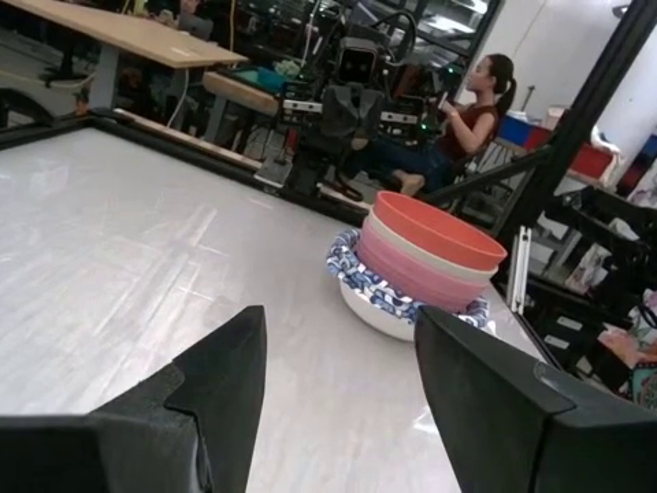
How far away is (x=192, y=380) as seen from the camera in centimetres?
6.7

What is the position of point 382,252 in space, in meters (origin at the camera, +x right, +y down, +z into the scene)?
(0.055, 0.006, 0.464)

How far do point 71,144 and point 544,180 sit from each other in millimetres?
731

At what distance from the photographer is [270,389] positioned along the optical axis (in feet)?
1.044

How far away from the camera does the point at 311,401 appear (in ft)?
1.076

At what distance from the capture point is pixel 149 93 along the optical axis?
245.8 cm

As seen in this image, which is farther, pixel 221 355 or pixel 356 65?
pixel 356 65

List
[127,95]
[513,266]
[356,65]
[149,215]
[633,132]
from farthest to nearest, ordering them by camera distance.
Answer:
[633,132]
[127,95]
[513,266]
[356,65]
[149,215]

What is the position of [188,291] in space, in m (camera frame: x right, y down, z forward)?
(-0.127, 0.040, 0.392)

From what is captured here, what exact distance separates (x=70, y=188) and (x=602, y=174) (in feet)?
13.440

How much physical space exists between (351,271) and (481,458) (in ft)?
1.251

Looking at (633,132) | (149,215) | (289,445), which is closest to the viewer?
(289,445)

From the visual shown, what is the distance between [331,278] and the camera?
54.8cm

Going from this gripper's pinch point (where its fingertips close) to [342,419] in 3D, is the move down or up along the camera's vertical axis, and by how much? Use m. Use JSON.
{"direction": "down", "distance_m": 0.106}

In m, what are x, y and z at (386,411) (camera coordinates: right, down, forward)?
(0.045, 0.130, 0.352)

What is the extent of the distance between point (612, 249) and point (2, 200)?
2.856 ft

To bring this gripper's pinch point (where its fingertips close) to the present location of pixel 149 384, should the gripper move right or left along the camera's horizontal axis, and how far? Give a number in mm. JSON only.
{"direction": "left", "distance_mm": 30}

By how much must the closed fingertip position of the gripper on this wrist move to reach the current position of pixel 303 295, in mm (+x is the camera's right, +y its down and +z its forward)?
(-31, 32, 367)

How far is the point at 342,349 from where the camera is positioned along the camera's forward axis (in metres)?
0.408

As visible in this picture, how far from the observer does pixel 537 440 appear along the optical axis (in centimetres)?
6.2

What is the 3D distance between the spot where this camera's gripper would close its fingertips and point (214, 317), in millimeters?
284

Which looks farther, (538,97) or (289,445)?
(538,97)

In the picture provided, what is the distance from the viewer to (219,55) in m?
2.418

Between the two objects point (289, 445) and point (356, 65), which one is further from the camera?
point (356, 65)

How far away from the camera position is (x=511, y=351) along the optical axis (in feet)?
0.267

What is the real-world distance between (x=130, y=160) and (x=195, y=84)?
170.5cm

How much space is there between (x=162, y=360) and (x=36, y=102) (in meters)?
0.499
